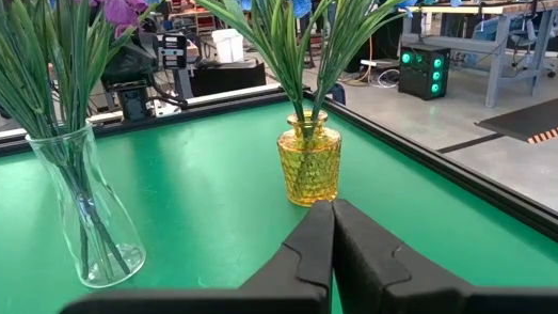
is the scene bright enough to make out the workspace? yes, it's well lit
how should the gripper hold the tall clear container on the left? gently, it looks like glass and could break or tip
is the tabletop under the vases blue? no, it's green
Range to point x=383, y=35? 157.3 inches
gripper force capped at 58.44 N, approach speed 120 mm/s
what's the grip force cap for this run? 58.44 N
